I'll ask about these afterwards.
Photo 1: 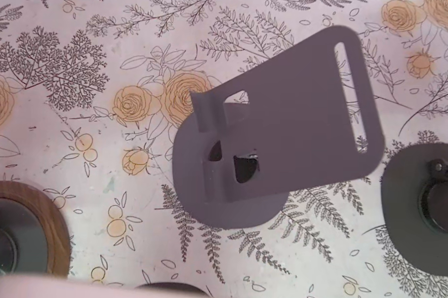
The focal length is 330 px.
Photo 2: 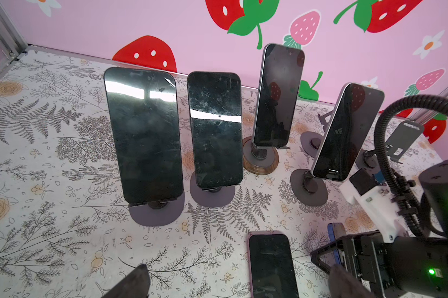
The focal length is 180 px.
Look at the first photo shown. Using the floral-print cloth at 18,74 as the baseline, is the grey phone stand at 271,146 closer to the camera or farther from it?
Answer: Closer.
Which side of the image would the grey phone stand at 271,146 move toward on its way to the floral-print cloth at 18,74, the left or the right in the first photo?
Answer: Left.
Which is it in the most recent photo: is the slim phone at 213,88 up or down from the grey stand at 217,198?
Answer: Up.
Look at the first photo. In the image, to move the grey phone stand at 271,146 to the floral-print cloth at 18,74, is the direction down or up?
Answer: Up.
